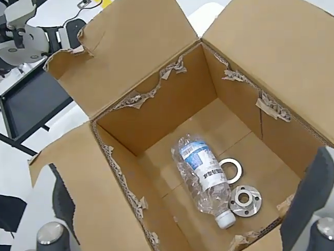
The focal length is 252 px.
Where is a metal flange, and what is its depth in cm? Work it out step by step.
Location: (246, 202)
Opposite edges: (231, 198), (261, 205)
Size in pixels = √((261 − 231)² + (205 − 198)²) = 31 px
True size ≈ 5.2 cm
Distance from the camera = focal length × true size / size in pixels = 252 × 5.2 / 31 = 42.3 cm
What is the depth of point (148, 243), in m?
0.297
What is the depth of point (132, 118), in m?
0.460
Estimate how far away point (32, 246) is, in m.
0.080
